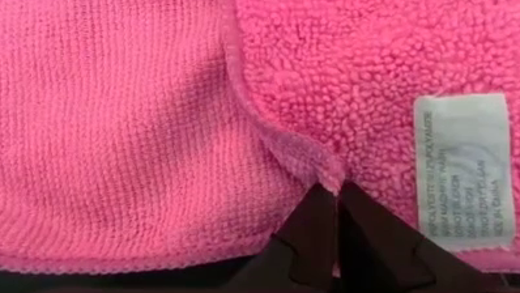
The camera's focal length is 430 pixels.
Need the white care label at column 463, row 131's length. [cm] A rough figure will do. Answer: 4
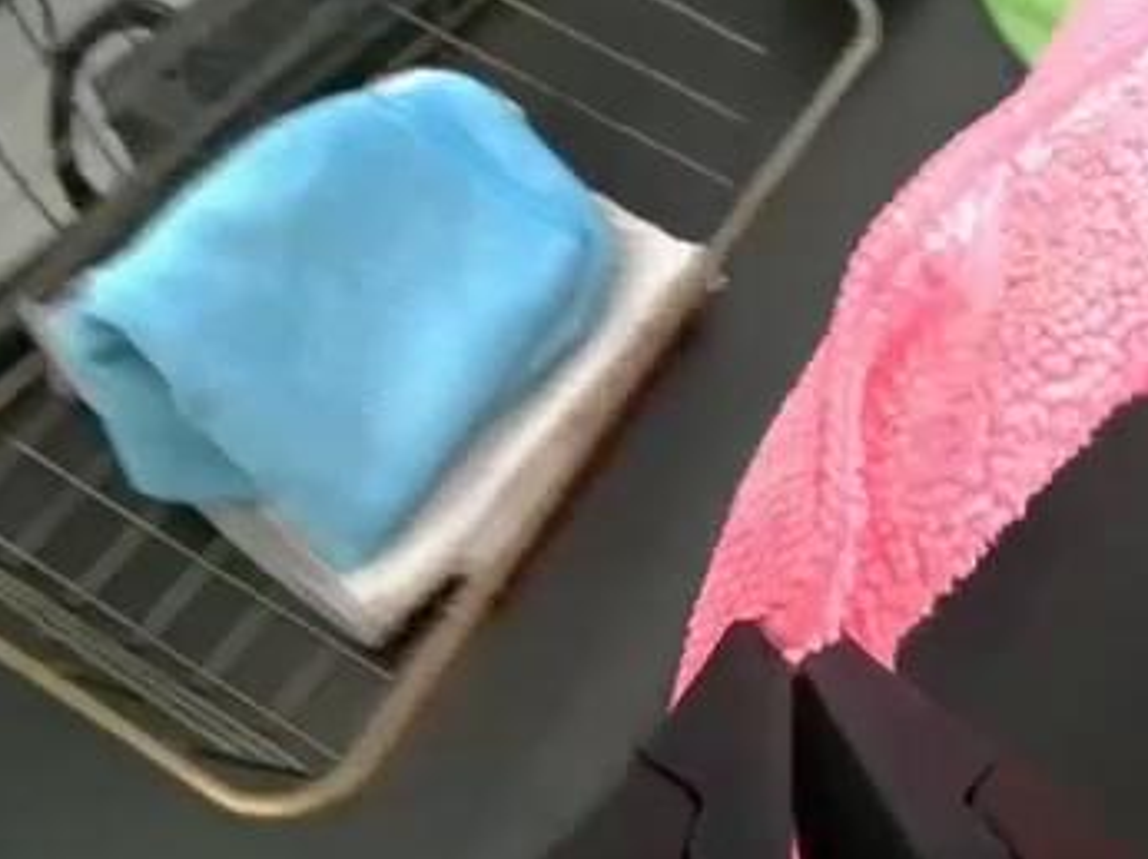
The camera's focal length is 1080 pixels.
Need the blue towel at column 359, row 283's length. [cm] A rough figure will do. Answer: 17
